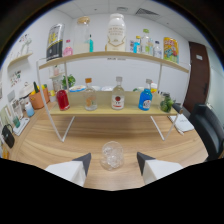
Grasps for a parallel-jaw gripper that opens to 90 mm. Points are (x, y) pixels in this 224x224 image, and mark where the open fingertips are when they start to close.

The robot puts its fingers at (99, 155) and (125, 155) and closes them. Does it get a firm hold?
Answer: Yes

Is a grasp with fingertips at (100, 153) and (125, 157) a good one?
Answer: Yes

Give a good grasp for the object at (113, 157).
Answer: [[99, 156], [126, 157]]

